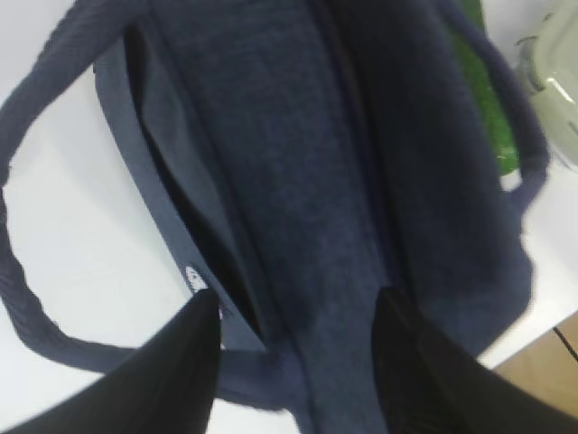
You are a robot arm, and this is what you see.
- the spot at 564,199 depth estimate: 41 cm
- depth order the spot at 141,362 vs the spot at 565,393 - farther: the spot at 565,393
- farther from viewpoint the spot at 459,336 vs the spot at 19,185: the spot at 19,185
- the spot at 394,316 z distance from camera: 10 cm
